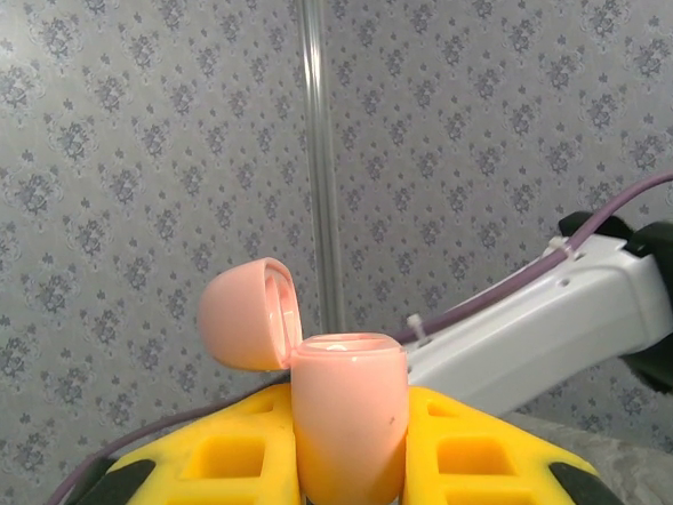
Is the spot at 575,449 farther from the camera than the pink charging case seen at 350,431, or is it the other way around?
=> The spot at 575,449
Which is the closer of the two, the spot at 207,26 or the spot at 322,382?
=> The spot at 322,382
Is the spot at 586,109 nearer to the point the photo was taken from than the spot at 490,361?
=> No
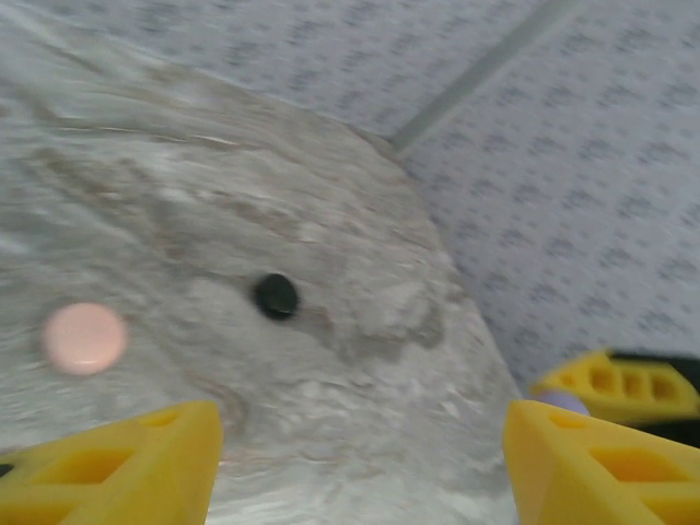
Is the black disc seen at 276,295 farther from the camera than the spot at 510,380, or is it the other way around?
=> The spot at 510,380
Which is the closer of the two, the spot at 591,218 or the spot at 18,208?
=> The spot at 18,208
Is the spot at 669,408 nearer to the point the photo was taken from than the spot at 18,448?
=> Yes
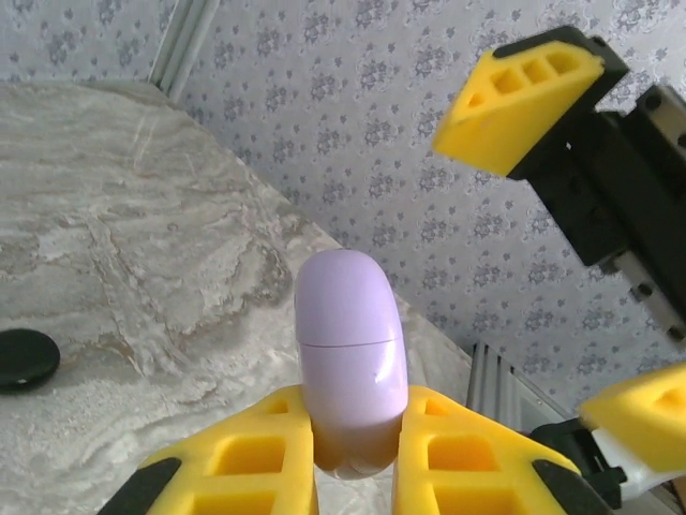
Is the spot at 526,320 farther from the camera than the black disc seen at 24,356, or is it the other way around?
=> The spot at 526,320
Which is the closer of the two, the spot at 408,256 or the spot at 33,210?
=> The spot at 33,210
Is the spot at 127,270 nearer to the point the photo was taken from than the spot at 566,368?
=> Yes
